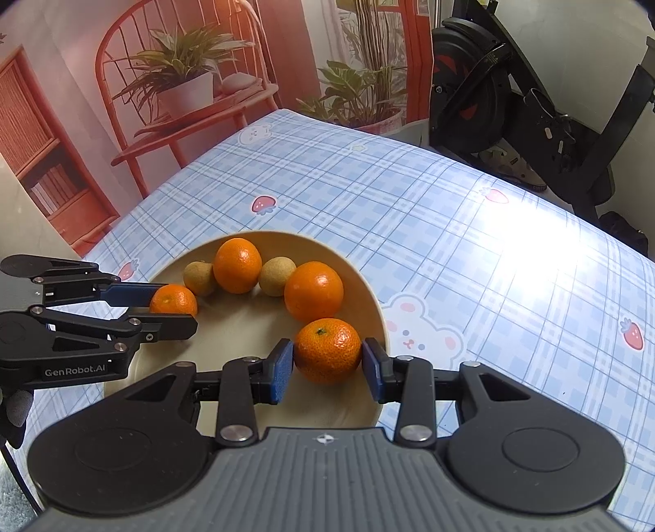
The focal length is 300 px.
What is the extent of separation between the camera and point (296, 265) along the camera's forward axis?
8.38 inches

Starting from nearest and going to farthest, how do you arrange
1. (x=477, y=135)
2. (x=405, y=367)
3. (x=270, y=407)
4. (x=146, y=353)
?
(x=405, y=367) → (x=270, y=407) → (x=146, y=353) → (x=477, y=135)

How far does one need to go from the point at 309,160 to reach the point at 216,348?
226 mm

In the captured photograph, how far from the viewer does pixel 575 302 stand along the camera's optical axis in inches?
6.74

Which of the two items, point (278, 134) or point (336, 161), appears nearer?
point (336, 161)

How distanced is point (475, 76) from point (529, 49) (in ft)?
1.10

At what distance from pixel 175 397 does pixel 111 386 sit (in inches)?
6.10

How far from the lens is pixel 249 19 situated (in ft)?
1.68

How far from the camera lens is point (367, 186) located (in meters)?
0.28

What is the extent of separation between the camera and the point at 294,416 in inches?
6.37

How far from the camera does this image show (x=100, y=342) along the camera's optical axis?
12.1cm

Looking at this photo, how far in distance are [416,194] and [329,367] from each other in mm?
192

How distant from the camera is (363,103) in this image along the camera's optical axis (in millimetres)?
786

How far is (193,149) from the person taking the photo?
693 mm

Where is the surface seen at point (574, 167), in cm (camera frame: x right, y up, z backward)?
(65.7, 27.4, -57.2)

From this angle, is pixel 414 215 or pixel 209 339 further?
pixel 414 215

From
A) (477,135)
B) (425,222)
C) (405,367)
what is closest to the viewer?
(405,367)

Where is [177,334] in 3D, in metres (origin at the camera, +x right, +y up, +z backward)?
(-0.095, -0.041, -0.179)

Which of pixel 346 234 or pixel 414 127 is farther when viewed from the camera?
pixel 414 127

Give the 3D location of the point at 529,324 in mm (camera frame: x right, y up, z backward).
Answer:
(138, -36, -172)

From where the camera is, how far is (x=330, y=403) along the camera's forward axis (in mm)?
162

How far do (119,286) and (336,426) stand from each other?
172mm

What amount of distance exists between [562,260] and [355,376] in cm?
19.3
